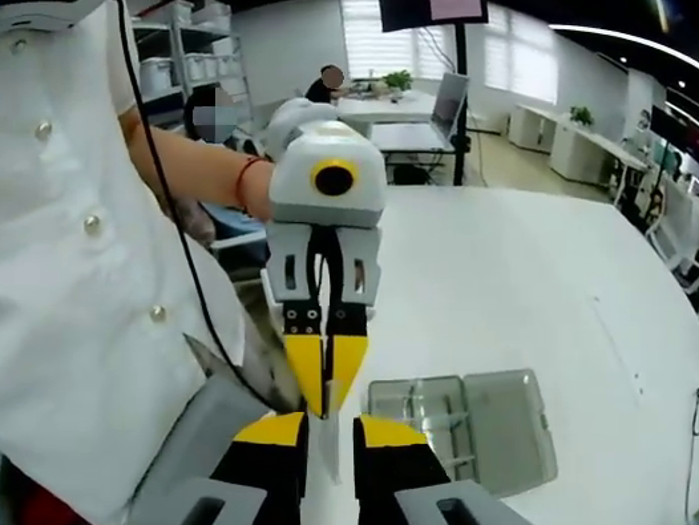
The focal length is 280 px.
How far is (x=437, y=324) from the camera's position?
42.3 cm

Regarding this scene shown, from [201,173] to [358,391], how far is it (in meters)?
0.327

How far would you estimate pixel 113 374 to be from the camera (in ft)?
0.394

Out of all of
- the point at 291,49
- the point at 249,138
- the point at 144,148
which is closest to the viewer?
the point at 144,148

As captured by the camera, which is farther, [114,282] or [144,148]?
[144,148]

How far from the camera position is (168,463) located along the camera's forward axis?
0.504 feet

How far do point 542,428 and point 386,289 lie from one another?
344mm

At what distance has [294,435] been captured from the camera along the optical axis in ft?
0.261

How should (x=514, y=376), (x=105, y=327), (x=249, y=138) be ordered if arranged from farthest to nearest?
(x=249, y=138) > (x=514, y=376) > (x=105, y=327)

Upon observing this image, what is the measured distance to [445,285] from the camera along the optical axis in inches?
19.35

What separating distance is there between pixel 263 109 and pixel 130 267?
8.864ft

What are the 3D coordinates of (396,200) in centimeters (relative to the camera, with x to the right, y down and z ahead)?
(12.9, -17.1, 74.8)

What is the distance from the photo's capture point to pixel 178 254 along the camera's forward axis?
0.211 m

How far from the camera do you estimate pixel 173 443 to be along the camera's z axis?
0.542 ft

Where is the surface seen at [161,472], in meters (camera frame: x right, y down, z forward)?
(-0.155, 0.171, 0.144)

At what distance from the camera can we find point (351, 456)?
0.277 meters

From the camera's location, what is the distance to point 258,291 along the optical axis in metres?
1.432

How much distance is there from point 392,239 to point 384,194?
0.431 m

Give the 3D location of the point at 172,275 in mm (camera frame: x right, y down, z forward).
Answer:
(-140, 8, 192)

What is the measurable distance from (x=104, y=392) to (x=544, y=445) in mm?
441

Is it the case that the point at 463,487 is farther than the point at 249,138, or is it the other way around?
the point at 249,138

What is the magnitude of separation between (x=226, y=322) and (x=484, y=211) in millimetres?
678

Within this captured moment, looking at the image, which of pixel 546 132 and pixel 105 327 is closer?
pixel 105 327
